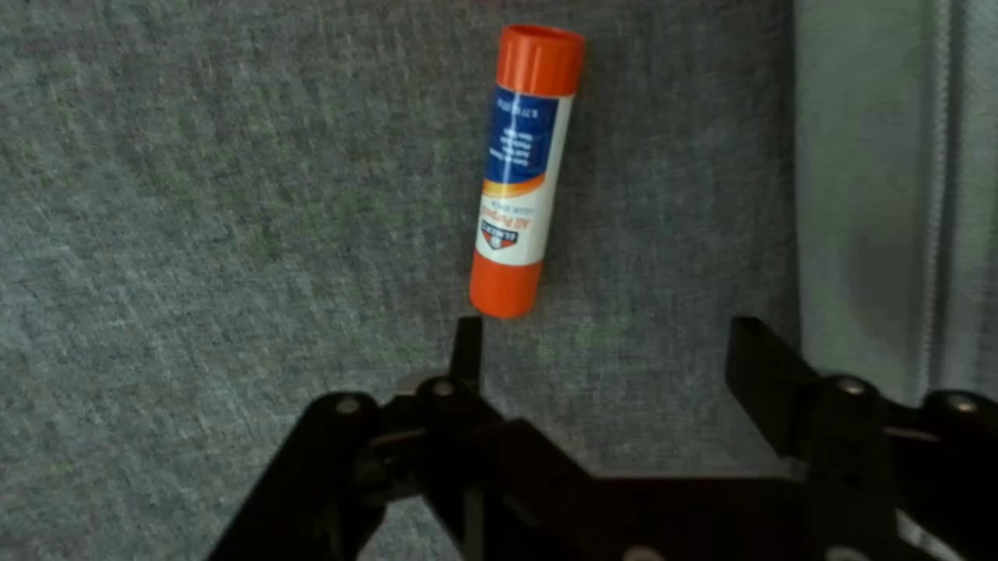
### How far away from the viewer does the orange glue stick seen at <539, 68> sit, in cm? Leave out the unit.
17

